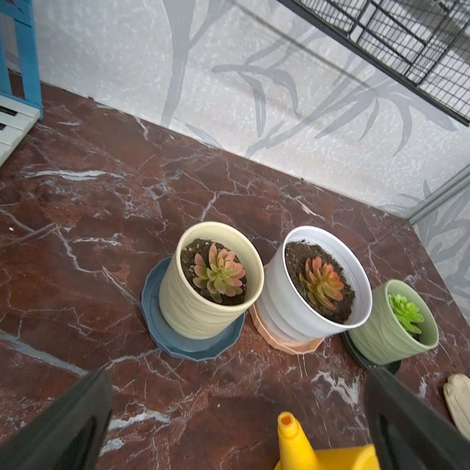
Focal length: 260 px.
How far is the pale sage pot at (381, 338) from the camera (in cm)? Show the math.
True size ~ 13.4 cm
Edge pixels: (355, 346), (426, 305)
Apparent size = sqrt((426 - 355)**2 + (346 - 305)**2) = 82 px
Depth = focal length * true size / apparent size = 260 * 13.4 / 82 = 42.5 cm
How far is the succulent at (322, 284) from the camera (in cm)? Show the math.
True size ~ 5.8 cm
Edge pixels: (305, 273), (342, 297)
Apparent size = sqrt((342 - 305)**2 + (297 - 273)**2) = 44 px
Depth = focal length * true size / apparent size = 260 * 5.8 / 44 = 34.3 cm
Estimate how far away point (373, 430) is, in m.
0.089
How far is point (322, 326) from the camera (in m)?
0.289
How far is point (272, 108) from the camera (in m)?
0.570
